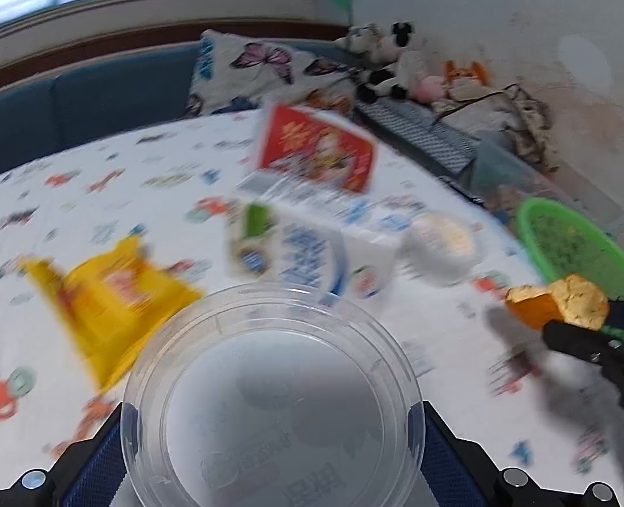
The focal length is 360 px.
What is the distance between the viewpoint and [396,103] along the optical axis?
3.984ft

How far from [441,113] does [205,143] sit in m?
0.913

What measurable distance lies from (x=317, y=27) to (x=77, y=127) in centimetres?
115.5

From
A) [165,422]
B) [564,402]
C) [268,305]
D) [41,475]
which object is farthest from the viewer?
[564,402]

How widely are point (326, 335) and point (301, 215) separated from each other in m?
0.089

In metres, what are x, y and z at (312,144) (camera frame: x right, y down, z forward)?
(0.002, -0.099, 0.313)

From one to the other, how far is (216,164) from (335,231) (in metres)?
0.235

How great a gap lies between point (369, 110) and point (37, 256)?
1.271m

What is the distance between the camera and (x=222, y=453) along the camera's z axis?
0.102 meters

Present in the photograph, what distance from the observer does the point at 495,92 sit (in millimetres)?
944

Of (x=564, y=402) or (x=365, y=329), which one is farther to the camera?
(x=564, y=402)

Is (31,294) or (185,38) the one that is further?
(185,38)

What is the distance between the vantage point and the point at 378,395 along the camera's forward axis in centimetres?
11.6

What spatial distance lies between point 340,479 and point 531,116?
44.20 inches

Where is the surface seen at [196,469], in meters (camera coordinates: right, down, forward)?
(-0.038, 0.071, 0.097)

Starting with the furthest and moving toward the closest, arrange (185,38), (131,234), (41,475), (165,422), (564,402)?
1. (185,38)
2. (131,234)
3. (564,402)
4. (165,422)
5. (41,475)

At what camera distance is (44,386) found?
6.09 inches

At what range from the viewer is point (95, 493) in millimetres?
66

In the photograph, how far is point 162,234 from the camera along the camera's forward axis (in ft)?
0.900

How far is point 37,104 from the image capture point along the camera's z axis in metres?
0.825

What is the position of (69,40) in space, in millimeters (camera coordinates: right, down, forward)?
(-1113, -1119, 1207)

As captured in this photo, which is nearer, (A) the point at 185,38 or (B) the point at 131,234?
(B) the point at 131,234

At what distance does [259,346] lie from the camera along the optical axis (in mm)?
123
